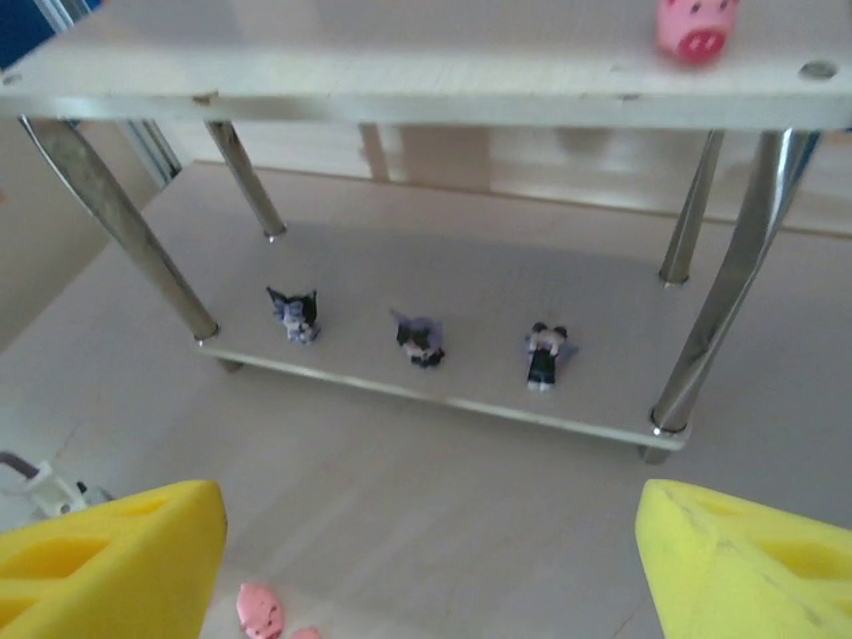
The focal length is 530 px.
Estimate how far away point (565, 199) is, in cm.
70.2
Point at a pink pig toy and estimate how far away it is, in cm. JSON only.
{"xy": [694, 27], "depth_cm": 21.9}
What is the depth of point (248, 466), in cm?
53.0
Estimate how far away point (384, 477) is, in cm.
50.1
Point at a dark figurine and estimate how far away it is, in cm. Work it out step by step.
Location: (294, 312)
Edge pixels: (277, 316), (316, 312)
Apparent span = sqrt((316 - 277)**2 + (316 - 312)**2) = 39 px
Real span ~ 3.6 cm
Distance = focal length * real span / apparent span = 530 * 3.6 / 39 = 48.9 cm
